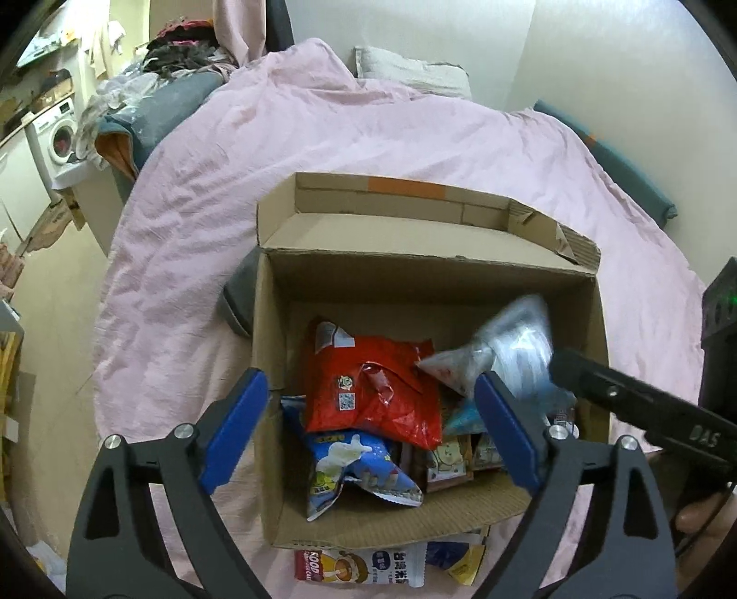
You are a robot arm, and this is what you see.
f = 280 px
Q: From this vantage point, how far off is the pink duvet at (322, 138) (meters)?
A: roughly 0.549m
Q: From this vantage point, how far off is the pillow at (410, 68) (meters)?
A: roughly 1.062m
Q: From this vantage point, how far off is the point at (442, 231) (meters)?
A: roughly 0.261m
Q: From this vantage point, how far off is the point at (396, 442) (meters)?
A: roughly 0.193m
